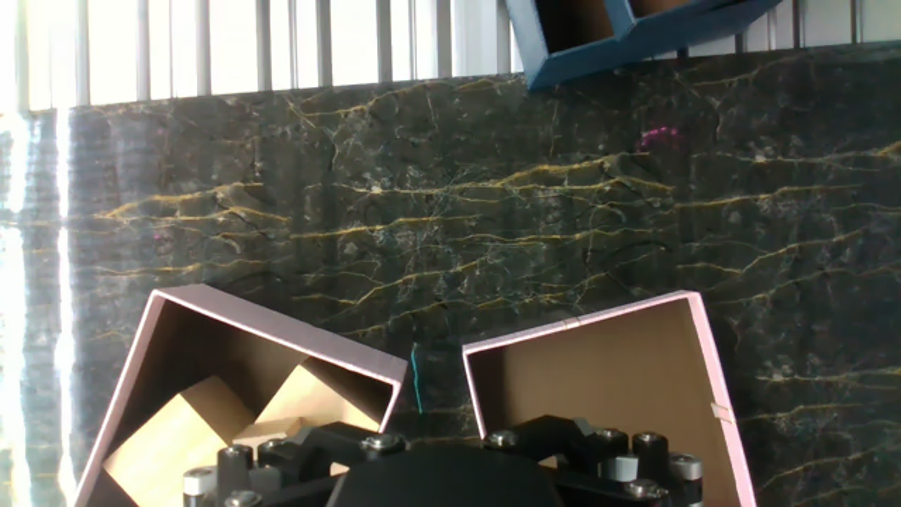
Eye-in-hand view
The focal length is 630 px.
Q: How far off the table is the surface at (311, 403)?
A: 2.4 inches
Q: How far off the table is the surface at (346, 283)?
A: 0.0 inches
